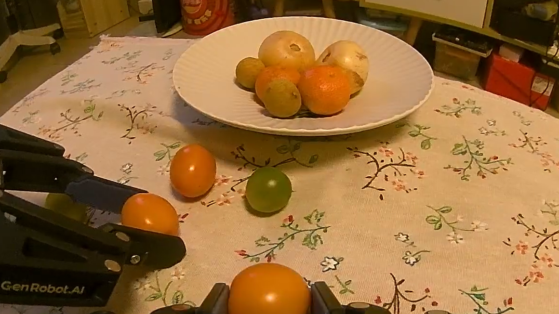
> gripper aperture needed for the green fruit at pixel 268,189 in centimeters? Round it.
~3 centimetres
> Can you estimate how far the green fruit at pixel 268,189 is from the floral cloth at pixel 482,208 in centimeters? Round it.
~14 centimetres
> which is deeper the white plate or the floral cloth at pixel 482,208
The white plate
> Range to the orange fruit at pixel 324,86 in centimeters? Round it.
~24 centimetres
